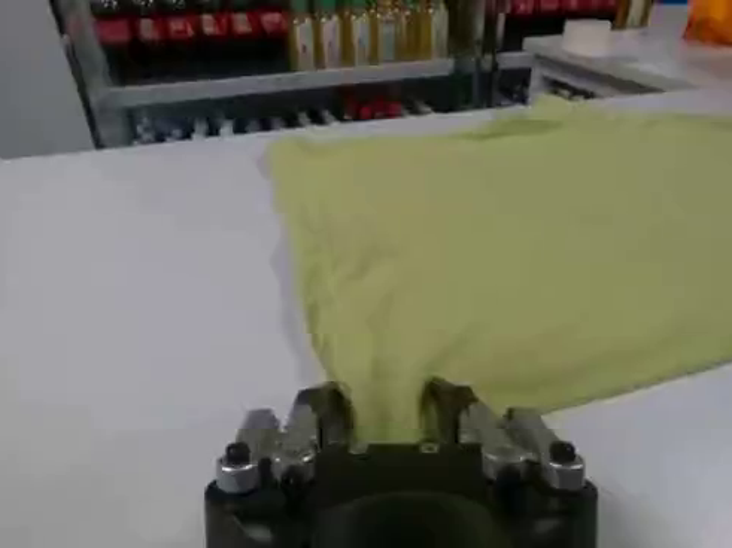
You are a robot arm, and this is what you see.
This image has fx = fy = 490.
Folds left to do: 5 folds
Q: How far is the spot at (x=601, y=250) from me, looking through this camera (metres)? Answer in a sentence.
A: The camera is separated from the spot at (x=601, y=250) by 0.320 metres.
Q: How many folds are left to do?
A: 5 folds
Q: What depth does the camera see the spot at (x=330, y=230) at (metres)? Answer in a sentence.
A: The spot at (x=330, y=230) has a depth from the camera of 0.353 metres.
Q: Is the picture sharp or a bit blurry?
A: A bit blurry.
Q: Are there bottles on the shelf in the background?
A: Yes, several bottles.
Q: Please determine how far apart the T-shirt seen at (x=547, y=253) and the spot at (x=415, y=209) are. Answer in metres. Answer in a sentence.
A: Measured in 3D, the distance from the T-shirt seen at (x=547, y=253) to the spot at (x=415, y=209) is 0.105 metres.
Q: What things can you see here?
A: Yellow-green fabric, a white tabletop, a black gripper, and shelves of bottles.
